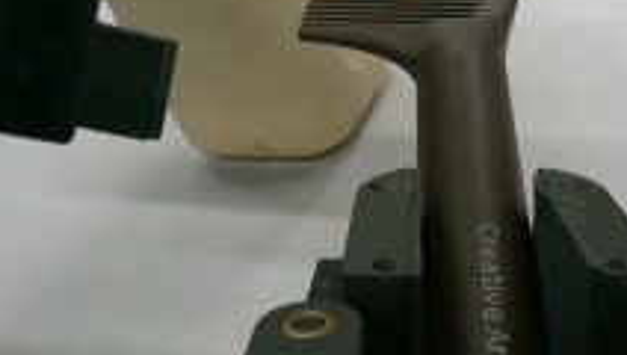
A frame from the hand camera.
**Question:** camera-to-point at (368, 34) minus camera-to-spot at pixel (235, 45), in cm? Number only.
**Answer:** -10.9

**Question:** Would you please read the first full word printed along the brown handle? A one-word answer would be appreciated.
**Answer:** Creative

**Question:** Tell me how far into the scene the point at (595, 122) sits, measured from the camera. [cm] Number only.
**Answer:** 24.1

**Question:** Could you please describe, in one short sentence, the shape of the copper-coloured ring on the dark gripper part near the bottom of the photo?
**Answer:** It looks like an oval with an open centre.

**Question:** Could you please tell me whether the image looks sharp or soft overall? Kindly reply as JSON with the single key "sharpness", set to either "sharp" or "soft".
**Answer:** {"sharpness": "soft"}

